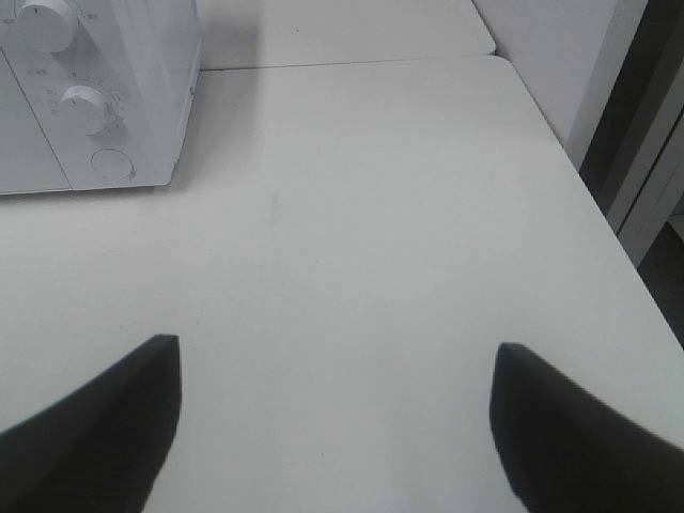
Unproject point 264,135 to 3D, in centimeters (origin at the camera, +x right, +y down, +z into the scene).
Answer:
(-8.8, -11.4, 60.2)

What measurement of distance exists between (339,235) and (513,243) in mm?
157

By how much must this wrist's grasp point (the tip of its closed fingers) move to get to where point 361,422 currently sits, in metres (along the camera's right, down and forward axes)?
(0.013, 0.097, 0.249)

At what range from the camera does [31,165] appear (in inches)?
19.46

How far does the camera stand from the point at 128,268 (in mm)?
471

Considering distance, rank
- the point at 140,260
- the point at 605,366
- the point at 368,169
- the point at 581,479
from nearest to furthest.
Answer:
the point at 581,479, the point at 605,366, the point at 140,260, the point at 368,169

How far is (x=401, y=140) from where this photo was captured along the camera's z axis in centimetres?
59.0

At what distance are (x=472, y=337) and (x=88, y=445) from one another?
0.370 metres

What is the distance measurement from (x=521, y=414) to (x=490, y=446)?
0.279m

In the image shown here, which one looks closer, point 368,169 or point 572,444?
point 572,444

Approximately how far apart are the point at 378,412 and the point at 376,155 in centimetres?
29.0

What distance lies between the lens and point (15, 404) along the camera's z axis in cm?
38.6

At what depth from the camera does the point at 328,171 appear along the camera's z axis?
1.828 ft

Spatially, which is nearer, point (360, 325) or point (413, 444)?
point (413, 444)

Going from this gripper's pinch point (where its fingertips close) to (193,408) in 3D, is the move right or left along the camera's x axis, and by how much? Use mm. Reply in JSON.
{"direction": "left", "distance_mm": 105}

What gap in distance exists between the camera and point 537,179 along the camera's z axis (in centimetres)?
54.1

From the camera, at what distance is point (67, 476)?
0.067 meters

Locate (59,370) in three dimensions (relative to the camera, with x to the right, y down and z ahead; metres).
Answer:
(-0.212, 0.100, 0.404)

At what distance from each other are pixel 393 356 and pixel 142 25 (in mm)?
347

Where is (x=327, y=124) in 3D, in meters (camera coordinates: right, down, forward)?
(-0.017, -0.129, 0.614)

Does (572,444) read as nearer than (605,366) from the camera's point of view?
Yes

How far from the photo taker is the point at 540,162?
55.8 cm

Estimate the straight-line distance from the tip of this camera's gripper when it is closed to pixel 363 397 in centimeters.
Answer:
27.5

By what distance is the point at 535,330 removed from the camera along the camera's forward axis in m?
0.417

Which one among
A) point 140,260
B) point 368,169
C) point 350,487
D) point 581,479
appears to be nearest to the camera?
point 581,479

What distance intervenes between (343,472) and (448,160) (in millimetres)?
337

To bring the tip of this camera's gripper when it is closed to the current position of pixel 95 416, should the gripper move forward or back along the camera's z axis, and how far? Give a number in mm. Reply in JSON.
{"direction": "back", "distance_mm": 41}
